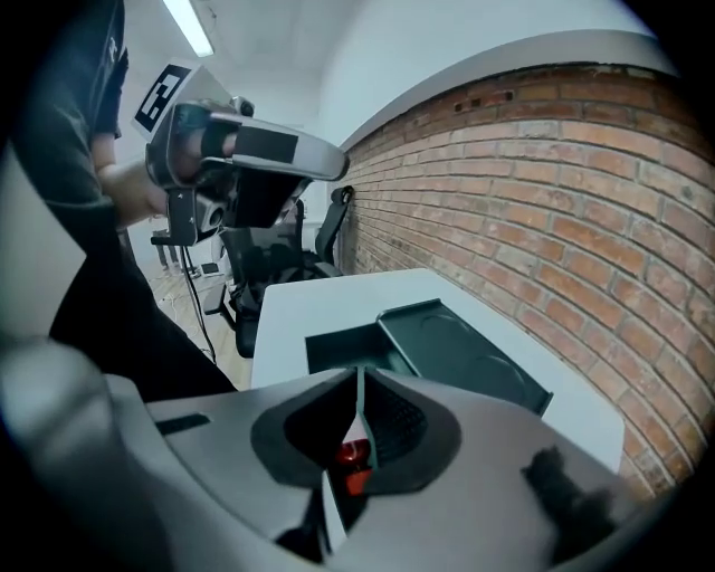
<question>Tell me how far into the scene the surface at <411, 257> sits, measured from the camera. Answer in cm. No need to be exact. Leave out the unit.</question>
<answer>77</answer>
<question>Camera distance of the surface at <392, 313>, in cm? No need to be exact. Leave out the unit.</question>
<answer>27</answer>
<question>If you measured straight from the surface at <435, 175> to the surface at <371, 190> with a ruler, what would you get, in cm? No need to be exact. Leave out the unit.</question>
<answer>58</answer>
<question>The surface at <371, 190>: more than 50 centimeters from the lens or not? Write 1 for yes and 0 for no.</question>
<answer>1</answer>
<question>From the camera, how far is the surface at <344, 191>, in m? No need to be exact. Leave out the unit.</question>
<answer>1.29</answer>
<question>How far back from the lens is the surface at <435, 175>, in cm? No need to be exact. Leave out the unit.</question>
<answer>55</answer>
